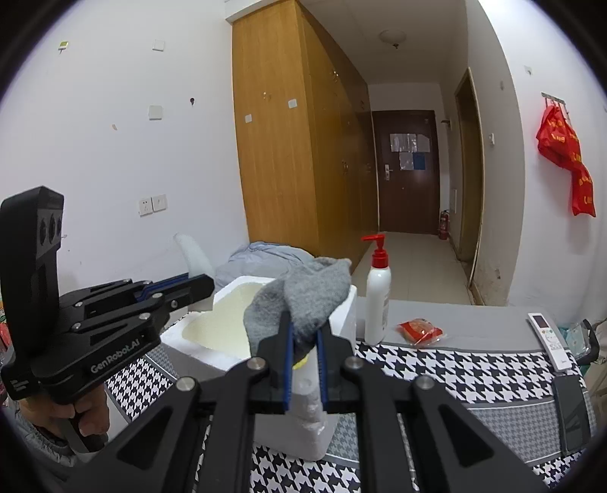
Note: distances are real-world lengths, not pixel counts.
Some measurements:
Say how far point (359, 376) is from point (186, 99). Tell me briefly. Roughly 62.6 inches.
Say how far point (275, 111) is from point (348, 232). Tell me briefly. Roughly 49.5 inches.
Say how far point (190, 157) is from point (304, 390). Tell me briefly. Roughly 56.2 inches.
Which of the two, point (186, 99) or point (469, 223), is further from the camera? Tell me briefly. It's point (469, 223).
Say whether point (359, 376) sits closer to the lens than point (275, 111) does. yep
